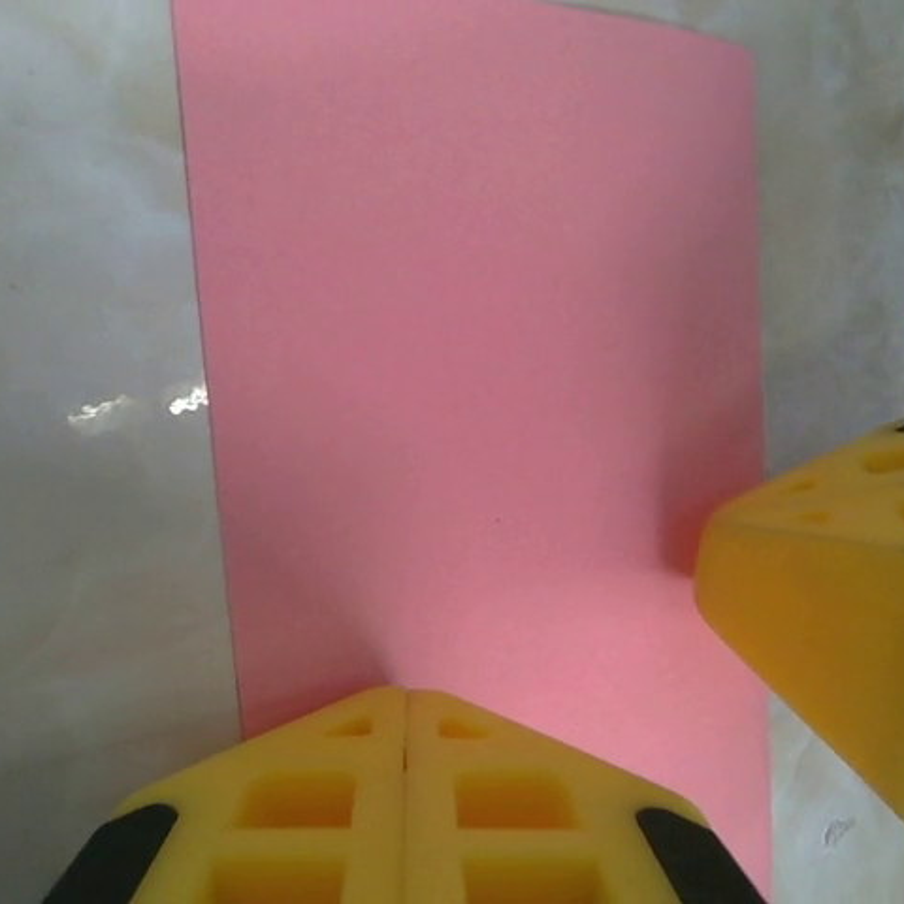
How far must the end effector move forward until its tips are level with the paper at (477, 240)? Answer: 1.2 inches
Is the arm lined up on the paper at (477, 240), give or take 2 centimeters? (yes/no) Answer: no
